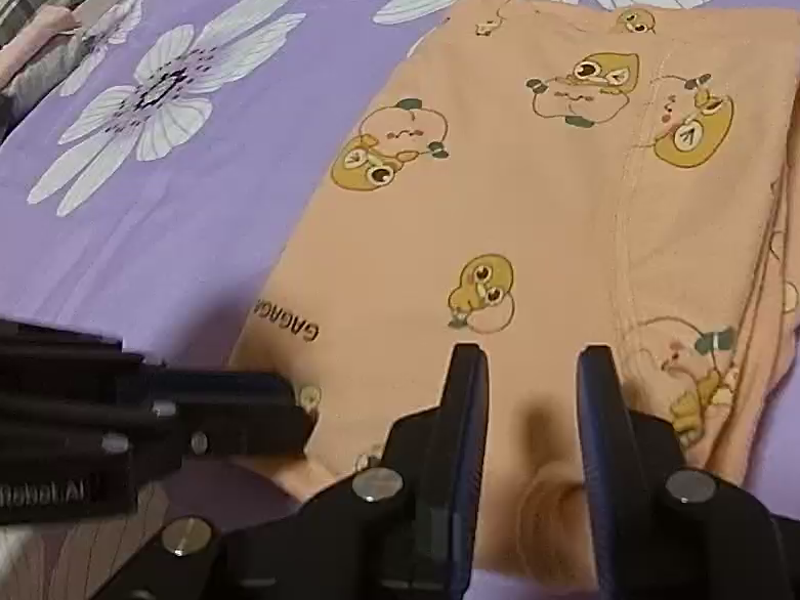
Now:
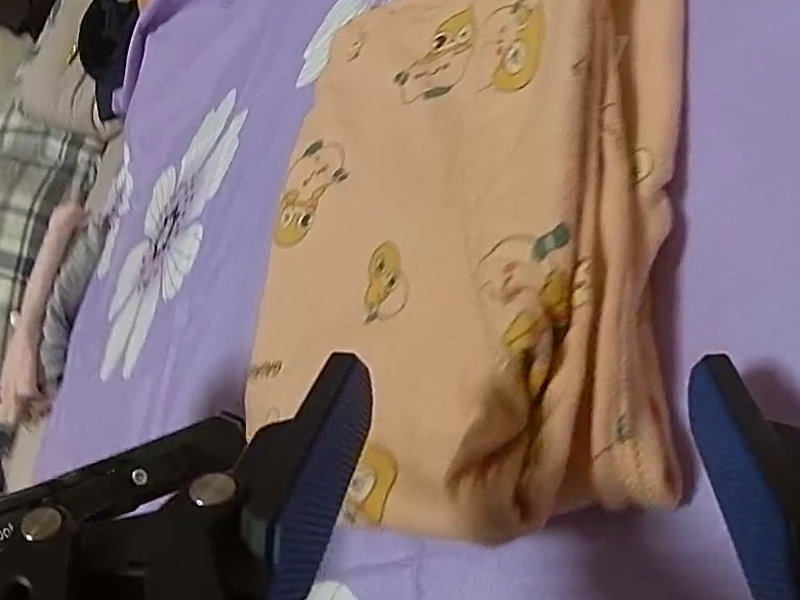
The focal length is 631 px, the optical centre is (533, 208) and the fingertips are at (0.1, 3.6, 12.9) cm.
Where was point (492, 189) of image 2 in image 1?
[653, 260]
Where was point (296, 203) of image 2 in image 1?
[372, 151]
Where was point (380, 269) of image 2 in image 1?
[480, 278]
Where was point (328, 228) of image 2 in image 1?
[409, 197]
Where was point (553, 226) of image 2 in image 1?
[722, 328]
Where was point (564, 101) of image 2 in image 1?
[759, 214]
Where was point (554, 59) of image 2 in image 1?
[749, 166]
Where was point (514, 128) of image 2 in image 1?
[676, 206]
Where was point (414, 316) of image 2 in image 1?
[520, 344]
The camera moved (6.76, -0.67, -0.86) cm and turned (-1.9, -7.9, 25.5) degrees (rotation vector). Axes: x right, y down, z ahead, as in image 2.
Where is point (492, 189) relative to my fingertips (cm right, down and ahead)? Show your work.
In image 1: (653, 260)
Lens distortion: small
Without the rotation = (653, 260) rotated by (1.9, 7.9, -25.5) degrees = (750, 163)
Disparity in x = 750 - 492 = 258 px
Pixels from centre = 750 - 533 = 217 px
Depth = (focal length × move right - pixels from centre × move ahead) / disparity = (631 × 6.76 - 217 × (-0.86)) / 258 = (4265.56 - (-186.62)) / 258 = 4452.18 / 258 = 17.3 cm
Right of the camera = (x - centre x) × depth / focal length = (492 - 533) × 17.3 / 631 = -1.1 cm
Down from the camera = (y - centre y) × depth / focal length = (189 - 208) × 17.3 / 631 = -0.5 cm
From the fingertips = (right, down, depth) - fingertips = (-1.1, -0.5, 17.3) - (0.1, 3.6, 12.9) = (-1.2, -4.1, 4.4) cm
Between the fingers? no
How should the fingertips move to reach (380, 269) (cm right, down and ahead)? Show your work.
In image 1: (480, 278)
Lens distortion: small
Without the rotation = (480, 278) rotated by (1.9, 7.9, -25.5) degrees = (595, 254)
Disparity in x = 595 - 380 = 215 px
Pixels from centre = 595 - 533 = 62 px
Depth = (focal length × move right - pixels from centre × move ahead) / disparity = (631 × 6.76 - 62 × (-0.86)) / 215 = (4265.56 - (-53.32)) / 215 = 4318.88 / 215 = 20.1 cm
Right of the camera = (x - centre x) × depth / focal length = (380 - 533) × 20.1 / 631 = -4.9 cm
Down from the camera = (y - centre y) × depth / focal length = (269 - 208) × 20.1 / 631 = 1.9 cm
From the fingertips = (right, down, depth) - fingertips = (-4.9, 1.9, 20.1) - (0.1, 3.6, 12.9) = (-5.0, -1.7, 7.2) cm
Between the fingers? no
